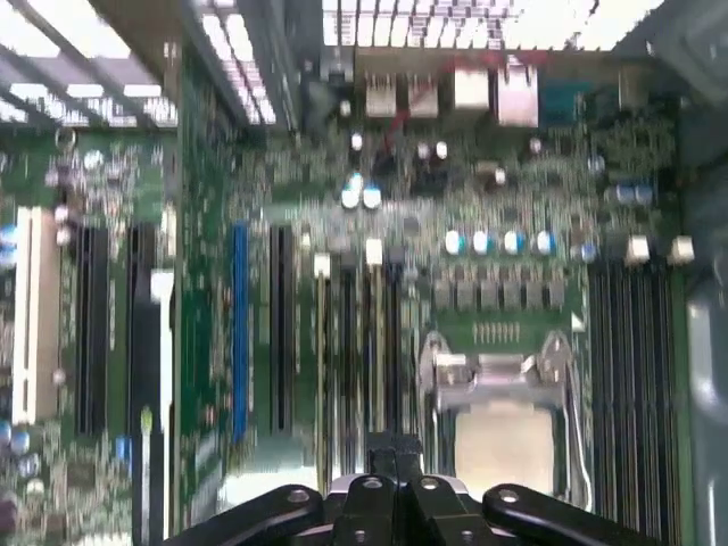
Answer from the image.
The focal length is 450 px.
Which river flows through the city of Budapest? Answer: The Danube flows through Budapest.
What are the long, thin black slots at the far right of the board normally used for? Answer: They normally hold memory modules, which give a computer its working memory.
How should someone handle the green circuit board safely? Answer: Power off, ground yourself, hold by edges
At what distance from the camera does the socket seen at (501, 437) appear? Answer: 7.6 inches
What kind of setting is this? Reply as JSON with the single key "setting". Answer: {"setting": "inside an open computer case"}
